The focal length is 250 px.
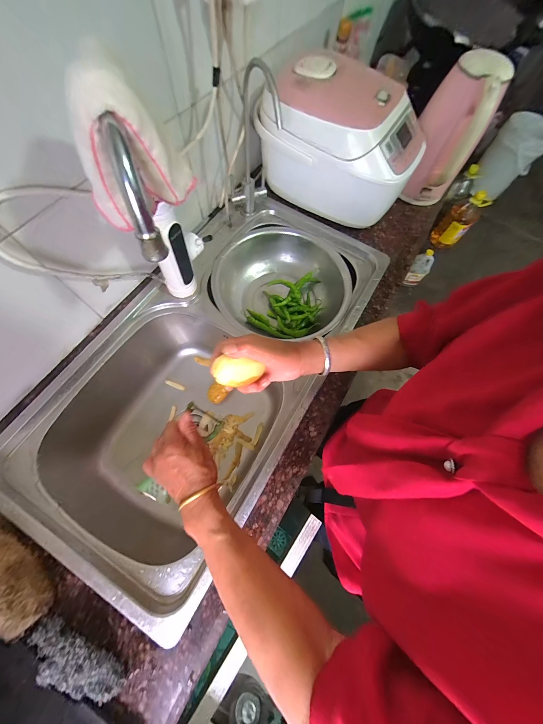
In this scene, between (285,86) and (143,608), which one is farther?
(285,86)

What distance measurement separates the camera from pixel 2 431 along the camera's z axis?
41.9cm

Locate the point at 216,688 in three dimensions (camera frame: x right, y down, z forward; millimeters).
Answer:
(-82, 489, 376)

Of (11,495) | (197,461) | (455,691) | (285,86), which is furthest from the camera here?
(285,86)

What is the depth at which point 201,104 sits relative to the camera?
0.446 m

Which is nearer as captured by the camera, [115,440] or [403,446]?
[403,446]

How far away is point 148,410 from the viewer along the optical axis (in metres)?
0.654

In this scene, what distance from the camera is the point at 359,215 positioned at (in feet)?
1.920

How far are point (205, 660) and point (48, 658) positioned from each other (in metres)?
0.194

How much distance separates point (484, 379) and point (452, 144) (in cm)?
62.0

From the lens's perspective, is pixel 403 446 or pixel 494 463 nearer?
pixel 494 463

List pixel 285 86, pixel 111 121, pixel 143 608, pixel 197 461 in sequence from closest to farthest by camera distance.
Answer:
1. pixel 111 121
2. pixel 197 461
3. pixel 143 608
4. pixel 285 86

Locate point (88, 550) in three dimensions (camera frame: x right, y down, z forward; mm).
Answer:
(-280, 288, 384)

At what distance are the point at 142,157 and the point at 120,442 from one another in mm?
581

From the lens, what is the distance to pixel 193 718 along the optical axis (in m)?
0.363

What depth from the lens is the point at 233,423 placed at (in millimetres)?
655

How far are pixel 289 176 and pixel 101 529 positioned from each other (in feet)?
2.552

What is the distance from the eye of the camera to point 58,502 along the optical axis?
414 mm

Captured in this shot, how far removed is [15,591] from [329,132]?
33.71 inches

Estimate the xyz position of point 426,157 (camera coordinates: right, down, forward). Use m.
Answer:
(0.336, -0.445, 0.547)

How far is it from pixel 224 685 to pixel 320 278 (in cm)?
79.8

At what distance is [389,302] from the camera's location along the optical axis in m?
0.567

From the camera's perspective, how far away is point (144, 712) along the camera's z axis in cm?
32.6
